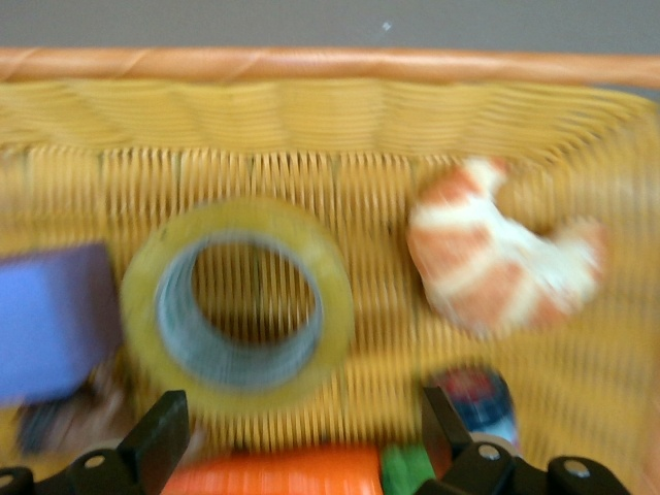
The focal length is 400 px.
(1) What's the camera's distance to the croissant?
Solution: Approximately 190mm.
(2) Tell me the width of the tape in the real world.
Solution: Approximately 106mm.
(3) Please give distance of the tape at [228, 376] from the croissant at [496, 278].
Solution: Approximately 142mm.
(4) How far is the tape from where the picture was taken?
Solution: Approximately 204mm.
